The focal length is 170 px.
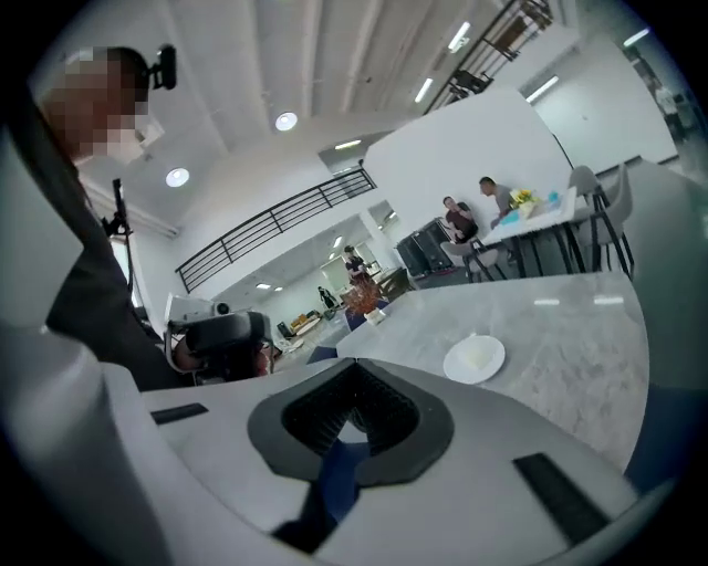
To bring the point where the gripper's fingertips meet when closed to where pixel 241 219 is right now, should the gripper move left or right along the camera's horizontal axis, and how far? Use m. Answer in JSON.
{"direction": "left", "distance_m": 3.050}

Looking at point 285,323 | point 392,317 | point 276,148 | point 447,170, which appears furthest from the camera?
point 285,323

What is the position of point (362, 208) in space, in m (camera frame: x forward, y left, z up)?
(4.576, -0.177, 1.979)

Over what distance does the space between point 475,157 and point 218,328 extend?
3.480 meters

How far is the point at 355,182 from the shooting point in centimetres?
478.3

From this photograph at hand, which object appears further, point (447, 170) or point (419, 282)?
point (419, 282)

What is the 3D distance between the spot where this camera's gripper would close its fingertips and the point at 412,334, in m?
0.597

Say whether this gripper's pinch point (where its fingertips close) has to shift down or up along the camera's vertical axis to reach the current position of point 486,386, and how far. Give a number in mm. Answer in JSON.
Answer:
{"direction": "down", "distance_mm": 168}

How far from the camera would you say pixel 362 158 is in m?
5.159

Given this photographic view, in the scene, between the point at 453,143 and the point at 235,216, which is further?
the point at 235,216

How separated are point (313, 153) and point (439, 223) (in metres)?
4.387

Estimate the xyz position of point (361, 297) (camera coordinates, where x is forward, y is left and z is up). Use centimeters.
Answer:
(93.6, -2.9, -11.7)

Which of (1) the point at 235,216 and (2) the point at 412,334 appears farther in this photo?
(1) the point at 235,216

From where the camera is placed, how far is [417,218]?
3954 mm

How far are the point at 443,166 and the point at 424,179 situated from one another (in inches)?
22.58

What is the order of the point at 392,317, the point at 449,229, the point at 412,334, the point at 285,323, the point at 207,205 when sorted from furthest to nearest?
the point at 285,323
the point at 207,205
the point at 449,229
the point at 392,317
the point at 412,334

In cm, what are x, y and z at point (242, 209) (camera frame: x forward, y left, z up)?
(384.8, 308.0, 184.6)

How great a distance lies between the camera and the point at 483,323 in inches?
16.51

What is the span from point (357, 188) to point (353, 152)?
5.979ft

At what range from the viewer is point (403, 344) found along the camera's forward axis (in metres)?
0.601

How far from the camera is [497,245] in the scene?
93.50 inches

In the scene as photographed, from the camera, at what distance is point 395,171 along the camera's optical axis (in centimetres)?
377.9

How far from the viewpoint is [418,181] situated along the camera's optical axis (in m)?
3.352

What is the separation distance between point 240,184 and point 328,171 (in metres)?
2.612

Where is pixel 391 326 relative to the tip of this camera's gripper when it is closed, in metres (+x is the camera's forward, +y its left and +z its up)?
(0.708, -0.184, -0.197)

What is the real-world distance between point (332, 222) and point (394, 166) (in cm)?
217.3

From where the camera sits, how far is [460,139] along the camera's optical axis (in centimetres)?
205.8
